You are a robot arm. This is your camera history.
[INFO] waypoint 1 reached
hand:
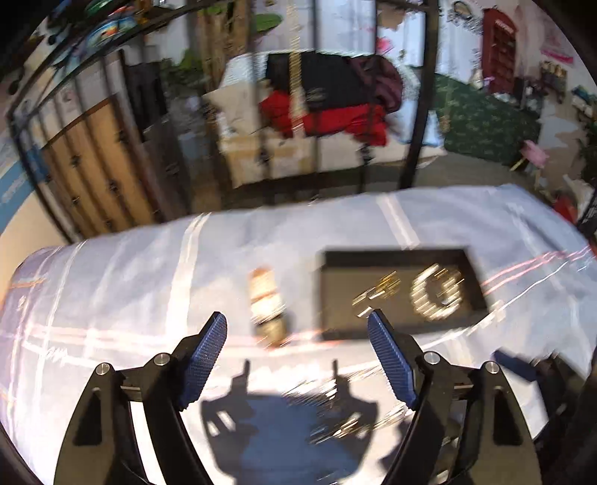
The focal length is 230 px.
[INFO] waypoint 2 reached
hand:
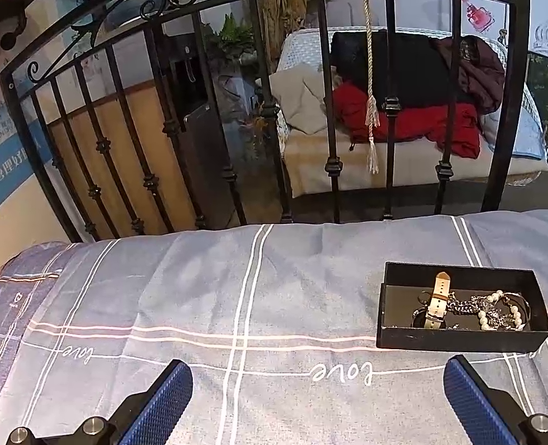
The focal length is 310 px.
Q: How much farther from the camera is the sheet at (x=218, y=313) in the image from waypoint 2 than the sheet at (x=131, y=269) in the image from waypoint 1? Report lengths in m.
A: 0.097 m
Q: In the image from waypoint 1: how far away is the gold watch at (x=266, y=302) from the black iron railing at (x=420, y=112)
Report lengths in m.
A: About 0.476 m
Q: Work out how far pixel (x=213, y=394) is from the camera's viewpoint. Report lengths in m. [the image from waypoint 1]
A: About 0.181 m
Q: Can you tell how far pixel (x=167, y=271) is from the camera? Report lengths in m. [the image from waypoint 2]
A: About 0.446 m
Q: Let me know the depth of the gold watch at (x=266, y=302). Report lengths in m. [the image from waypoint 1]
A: About 0.197 m
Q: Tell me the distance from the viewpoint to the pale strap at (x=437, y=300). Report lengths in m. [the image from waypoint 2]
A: About 0.269 m
